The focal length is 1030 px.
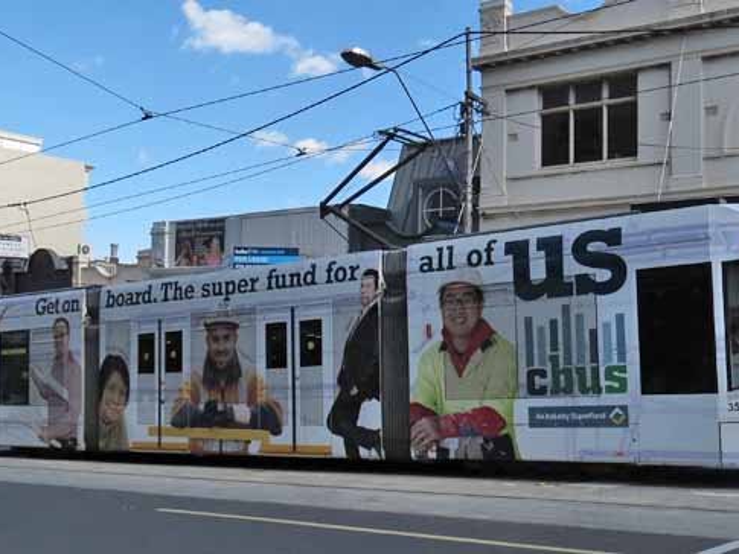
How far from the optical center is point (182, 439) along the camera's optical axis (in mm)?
16484

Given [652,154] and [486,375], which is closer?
[486,375]

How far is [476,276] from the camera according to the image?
13.0m

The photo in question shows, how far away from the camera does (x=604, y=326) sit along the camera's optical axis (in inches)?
464

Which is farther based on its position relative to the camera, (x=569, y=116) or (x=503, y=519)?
(x=569, y=116)

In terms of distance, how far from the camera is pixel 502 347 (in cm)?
1271

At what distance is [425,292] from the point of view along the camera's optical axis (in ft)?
44.5

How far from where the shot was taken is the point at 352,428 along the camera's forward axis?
46.6 feet

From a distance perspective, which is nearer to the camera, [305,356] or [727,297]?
[727,297]

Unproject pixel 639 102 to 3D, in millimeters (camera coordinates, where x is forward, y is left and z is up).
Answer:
(22927, -6072, 3928)

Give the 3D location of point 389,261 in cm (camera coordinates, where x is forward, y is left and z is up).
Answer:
(1404, -27, 22)

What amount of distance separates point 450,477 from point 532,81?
13.2m

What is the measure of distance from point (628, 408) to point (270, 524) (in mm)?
4369

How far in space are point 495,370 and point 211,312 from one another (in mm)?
5275

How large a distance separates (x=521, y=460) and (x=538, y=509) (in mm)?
2301

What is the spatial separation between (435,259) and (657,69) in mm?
11605

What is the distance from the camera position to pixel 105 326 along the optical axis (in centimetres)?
1794

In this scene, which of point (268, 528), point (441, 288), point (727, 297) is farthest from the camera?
point (441, 288)

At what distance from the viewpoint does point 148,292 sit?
1721cm

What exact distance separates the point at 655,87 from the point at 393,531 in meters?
16.5

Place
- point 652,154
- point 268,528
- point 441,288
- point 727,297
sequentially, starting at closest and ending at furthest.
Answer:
1. point 268,528
2. point 727,297
3. point 441,288
4. point 652,154

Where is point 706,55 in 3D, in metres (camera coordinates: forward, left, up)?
(21.92, -7.26, 4.78)

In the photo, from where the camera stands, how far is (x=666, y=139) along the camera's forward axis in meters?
22.4
